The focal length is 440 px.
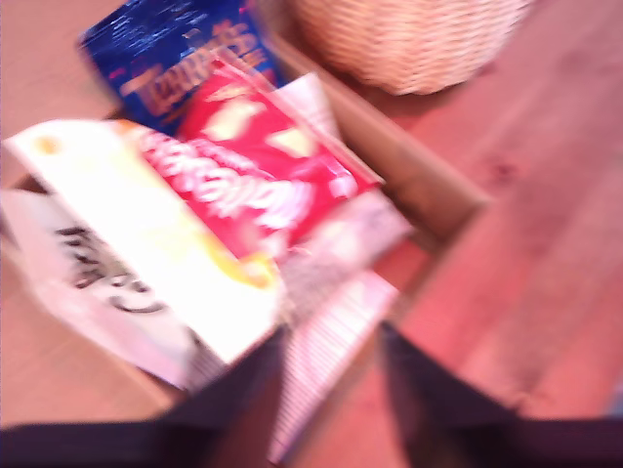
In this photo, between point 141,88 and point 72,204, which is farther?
point 141,88

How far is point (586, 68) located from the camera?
0.418m

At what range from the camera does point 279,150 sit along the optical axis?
0.248 metres

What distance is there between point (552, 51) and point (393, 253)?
10.85 inches

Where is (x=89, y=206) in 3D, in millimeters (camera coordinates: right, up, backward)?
(-95, 12, -191)

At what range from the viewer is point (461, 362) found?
0.292m

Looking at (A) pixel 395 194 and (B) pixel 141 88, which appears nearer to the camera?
(B) pixel 141 88

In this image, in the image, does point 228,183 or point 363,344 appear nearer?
point 228,183

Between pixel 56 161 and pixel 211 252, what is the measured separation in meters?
0.074

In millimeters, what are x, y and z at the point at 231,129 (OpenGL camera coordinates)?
(-44, 57, -245)

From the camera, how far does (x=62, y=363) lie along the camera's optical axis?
27.0cm

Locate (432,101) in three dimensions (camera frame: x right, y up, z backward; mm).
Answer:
(104, 114, -382)

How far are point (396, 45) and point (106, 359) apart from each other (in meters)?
0.282

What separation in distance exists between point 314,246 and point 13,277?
0.196m

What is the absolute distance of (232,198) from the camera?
22.5cm

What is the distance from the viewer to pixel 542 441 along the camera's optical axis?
0.174 feet

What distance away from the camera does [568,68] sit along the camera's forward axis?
41.5cm

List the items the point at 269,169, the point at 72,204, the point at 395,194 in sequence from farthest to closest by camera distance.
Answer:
1. the point at 395,194
2. the point at 269,169
3. the point at 72,204

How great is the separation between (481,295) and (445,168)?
99 millimetres

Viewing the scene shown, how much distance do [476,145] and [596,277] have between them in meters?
0.137

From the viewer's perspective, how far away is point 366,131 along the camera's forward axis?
302mm

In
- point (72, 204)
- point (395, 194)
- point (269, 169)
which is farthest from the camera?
point (395, 194)

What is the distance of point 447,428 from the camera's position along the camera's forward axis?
79 millimetres
